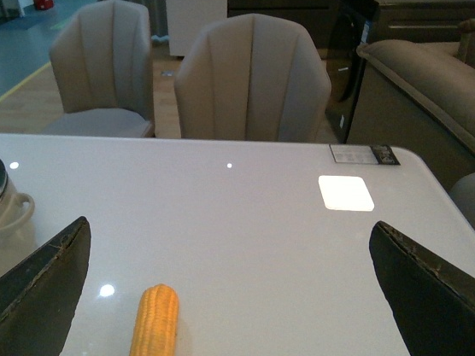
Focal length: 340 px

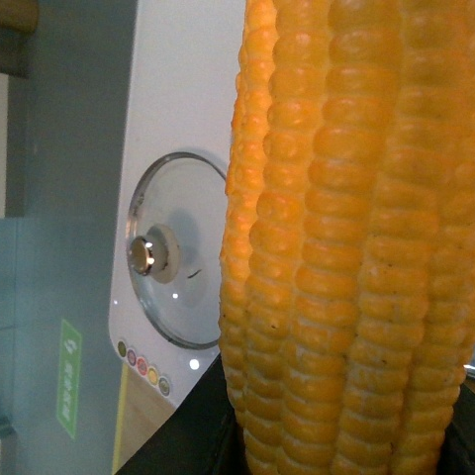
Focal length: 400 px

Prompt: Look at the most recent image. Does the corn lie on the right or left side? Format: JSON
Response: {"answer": "right"}

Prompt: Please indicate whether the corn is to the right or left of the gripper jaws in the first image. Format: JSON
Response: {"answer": "left"}

